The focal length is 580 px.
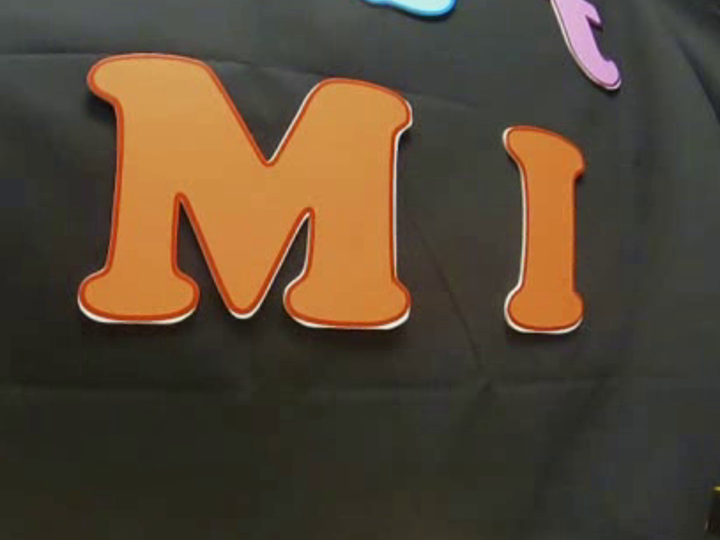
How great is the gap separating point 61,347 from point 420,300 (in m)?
0.389

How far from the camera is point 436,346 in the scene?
0.647 meters

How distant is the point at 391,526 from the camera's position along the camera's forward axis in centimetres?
59.8

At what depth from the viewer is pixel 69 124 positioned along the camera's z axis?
0.479 m

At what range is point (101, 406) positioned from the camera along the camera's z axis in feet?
1.509

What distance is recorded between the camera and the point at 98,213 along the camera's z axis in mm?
481

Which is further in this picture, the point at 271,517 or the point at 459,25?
the point at 459,25

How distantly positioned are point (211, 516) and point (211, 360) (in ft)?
0.589

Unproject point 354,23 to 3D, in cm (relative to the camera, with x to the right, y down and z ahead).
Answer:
(2.5, -34.5, 66.0)

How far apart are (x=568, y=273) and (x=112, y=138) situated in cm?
59.5

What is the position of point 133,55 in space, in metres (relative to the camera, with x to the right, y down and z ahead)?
(-0.207, -0.259, 0.518)

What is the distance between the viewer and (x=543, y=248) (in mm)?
740

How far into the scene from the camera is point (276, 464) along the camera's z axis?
539 mm

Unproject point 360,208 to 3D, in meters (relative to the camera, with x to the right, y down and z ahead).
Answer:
(0.003, -0.074, 0.609)

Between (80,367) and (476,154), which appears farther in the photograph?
(476,154)

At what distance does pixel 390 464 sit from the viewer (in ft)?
1.979

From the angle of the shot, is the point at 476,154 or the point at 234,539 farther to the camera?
the point at 476,154

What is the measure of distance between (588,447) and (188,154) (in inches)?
24.55

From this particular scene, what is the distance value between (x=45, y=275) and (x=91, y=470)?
0.704 ft

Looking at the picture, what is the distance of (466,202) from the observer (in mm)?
699

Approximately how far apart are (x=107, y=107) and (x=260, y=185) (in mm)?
176
